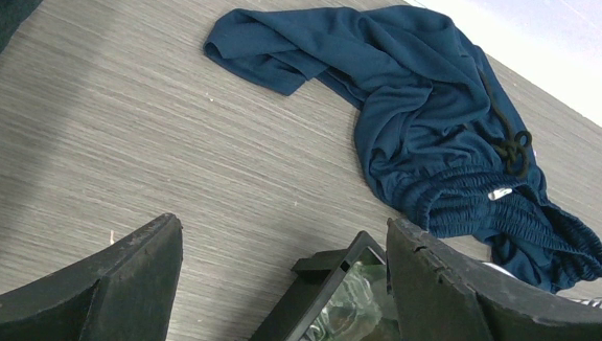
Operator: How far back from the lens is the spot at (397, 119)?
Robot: 44.9 cm
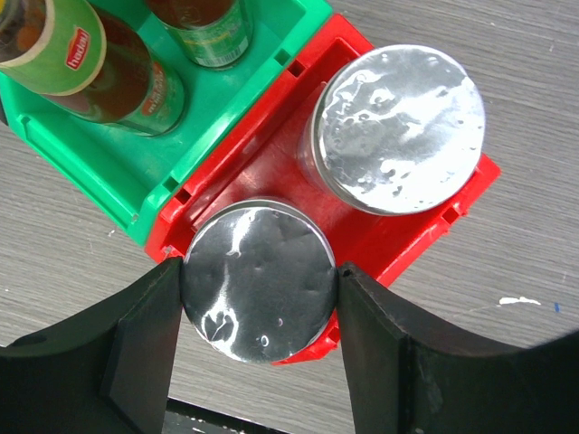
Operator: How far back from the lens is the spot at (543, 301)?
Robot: 29.5 cm
